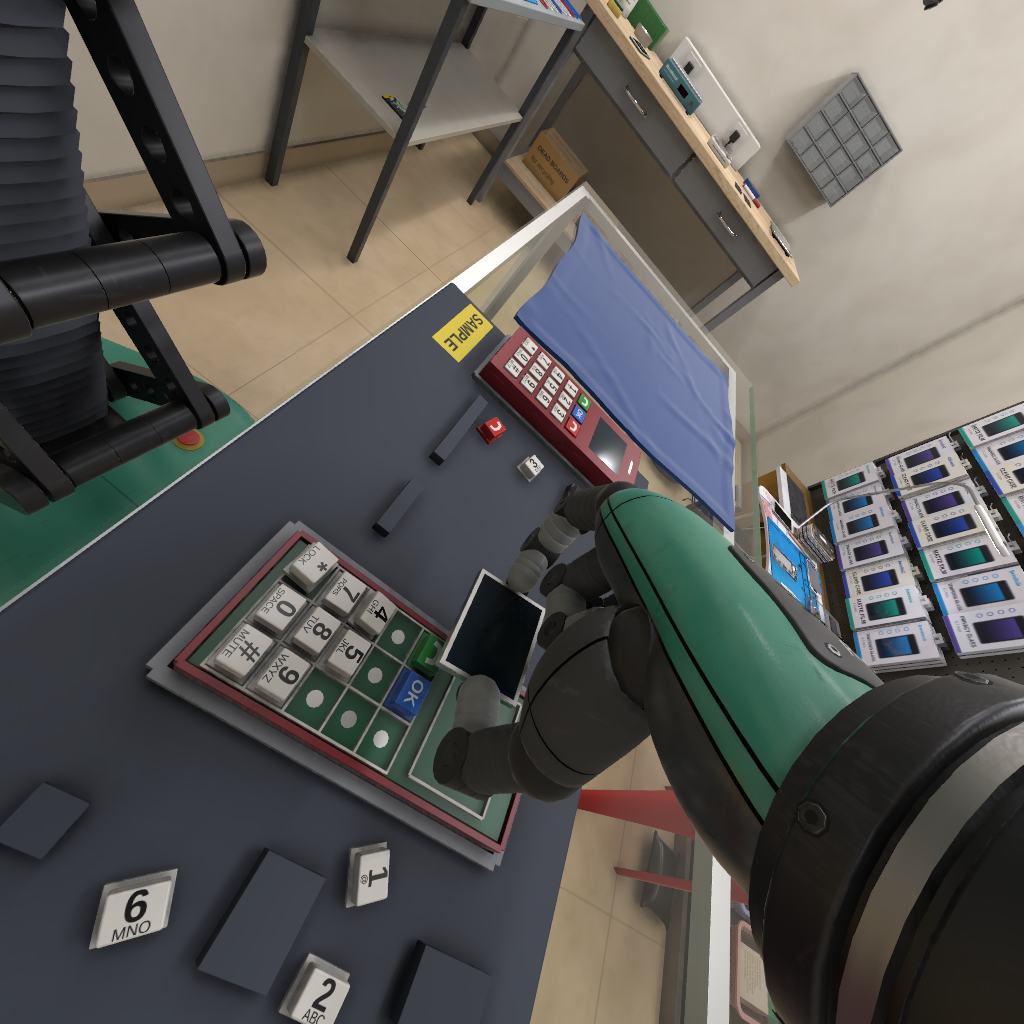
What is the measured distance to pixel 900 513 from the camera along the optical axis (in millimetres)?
1987

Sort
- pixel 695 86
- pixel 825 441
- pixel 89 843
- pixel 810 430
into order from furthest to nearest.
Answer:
pixel 810 430, pixel 825 441, pixel 695 86, pixel 89 843

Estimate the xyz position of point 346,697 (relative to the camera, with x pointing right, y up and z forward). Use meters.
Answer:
(-0.063, -0.071, 0.166)

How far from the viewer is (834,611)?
75.50 inches

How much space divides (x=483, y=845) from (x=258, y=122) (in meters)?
1.903

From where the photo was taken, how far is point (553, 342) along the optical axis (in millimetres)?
399

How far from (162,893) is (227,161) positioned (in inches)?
72.32

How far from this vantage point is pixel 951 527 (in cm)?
170.1

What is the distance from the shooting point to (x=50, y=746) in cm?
12.5

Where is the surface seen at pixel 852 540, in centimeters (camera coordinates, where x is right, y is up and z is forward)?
(157.7, -13.2, 200.9)

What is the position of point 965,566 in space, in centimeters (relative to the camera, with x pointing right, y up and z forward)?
(165.8, -19.9, 158.6)

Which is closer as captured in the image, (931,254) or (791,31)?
(791,31)

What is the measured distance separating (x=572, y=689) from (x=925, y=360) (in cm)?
353.6

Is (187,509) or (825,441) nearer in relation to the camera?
(187,509)

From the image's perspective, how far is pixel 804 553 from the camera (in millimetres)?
1785

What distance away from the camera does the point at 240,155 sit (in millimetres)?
1346

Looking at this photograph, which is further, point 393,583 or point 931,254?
point 931,254

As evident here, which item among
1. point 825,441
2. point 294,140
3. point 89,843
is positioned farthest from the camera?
point 825,441

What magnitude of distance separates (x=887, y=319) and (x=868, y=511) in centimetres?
136.4

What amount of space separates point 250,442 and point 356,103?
2.119 m

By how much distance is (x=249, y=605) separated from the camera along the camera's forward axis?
158mm

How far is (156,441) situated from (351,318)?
1.070 metres

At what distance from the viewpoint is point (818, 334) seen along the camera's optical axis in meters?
2.722
